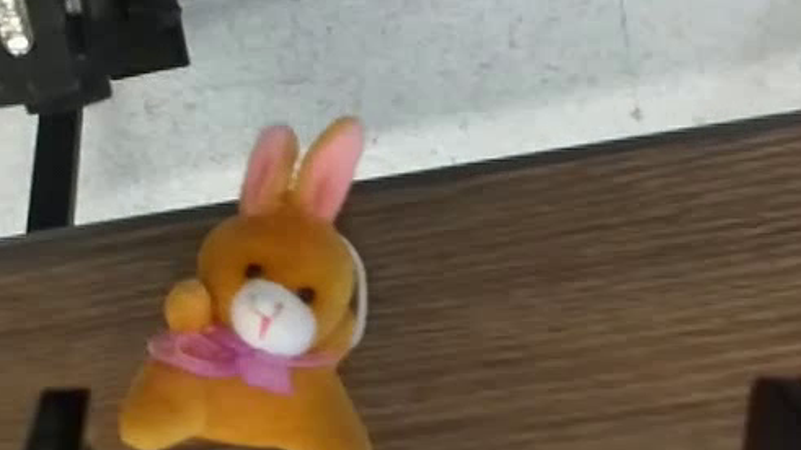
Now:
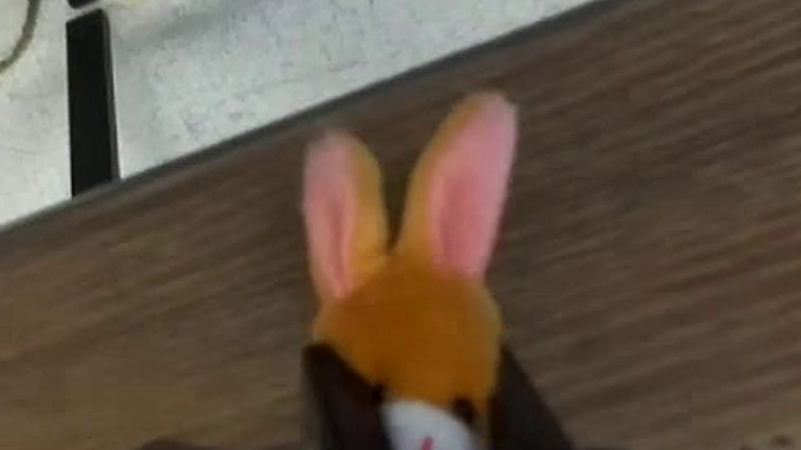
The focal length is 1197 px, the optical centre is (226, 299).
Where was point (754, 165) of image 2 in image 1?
[546, 293]
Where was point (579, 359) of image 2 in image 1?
[417, 399]
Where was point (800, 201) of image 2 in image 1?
[571, 321]
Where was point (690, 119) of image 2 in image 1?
[511, 258]
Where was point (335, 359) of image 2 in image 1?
moved
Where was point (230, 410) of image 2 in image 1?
hidden
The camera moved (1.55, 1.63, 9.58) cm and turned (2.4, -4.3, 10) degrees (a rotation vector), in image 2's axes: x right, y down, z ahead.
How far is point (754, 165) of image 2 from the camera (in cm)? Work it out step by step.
Match in image 1: (546, 293)
Lens distortion: small
Corrected for the turn = (546, 293) rotated by (-2.4, 4.3, -10) degrees = (642, 279)
Disparity in y = 279 - 165 = 114 px
Pixels from centre = 279 - 299 = -20 px
Depth = (focal length · move down - pixels from centre · move ahead) / disparity = (1197 · 1.63 - (-20) · 9.58) / 114 = (1951.11 - (-191.6)) / 114 = 2142.71 / 114 = 18.8 cm
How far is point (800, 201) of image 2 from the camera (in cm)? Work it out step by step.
Match in image 1: (571, 321)
Lens distortion: small
Corrected for the turn = (571, 321) rotated by (-2.4, 4.3, -10) degrees = (673, 302)
Disparity in x = 673 - 800 = -127 px
Pixels from centre = 673 - 226 = 447 px
Depth = (focal length · move right - pixels from centre · move ahead) / disparity = (1197 · 1.55 - 447 · 9.58) / (-127) = (1855.35 - 4282.26) / (-127) = -2426.91 / (-127) = 19.1 cm
